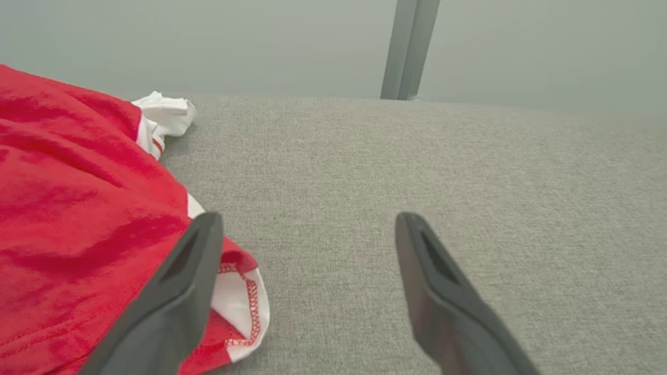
The scene depth at pixel column 452, row 189 is 30.6 cm.
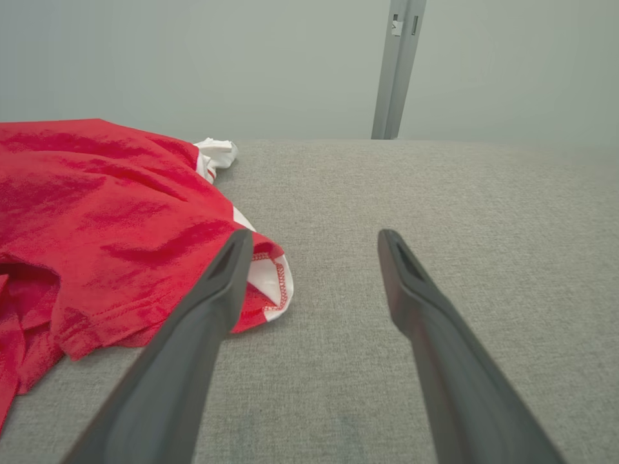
The scene depth at the garment near column 35, row 220 is 18.4 cm.
